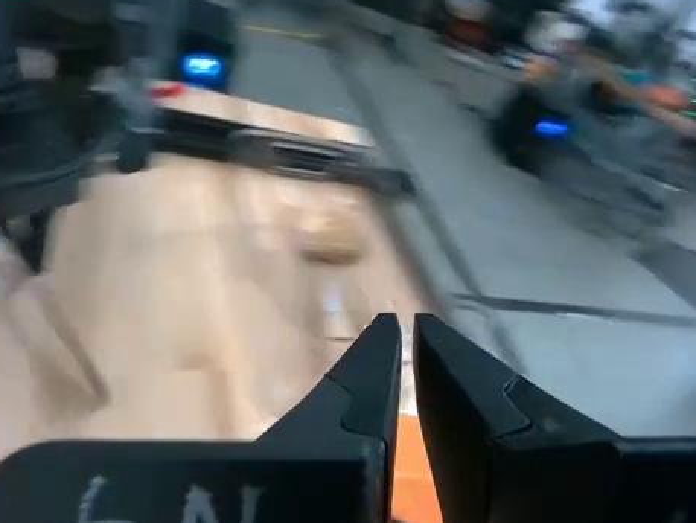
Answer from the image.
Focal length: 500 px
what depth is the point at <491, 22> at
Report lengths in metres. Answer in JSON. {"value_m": 4.68}
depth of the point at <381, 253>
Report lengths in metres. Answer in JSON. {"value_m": 0.59}
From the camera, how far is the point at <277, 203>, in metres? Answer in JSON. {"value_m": 0.59}
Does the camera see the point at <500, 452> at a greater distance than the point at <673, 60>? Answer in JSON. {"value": false}
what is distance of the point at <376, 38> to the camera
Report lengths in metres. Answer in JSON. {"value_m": 4.45}
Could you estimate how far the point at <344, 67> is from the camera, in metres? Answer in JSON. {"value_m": 3.67}
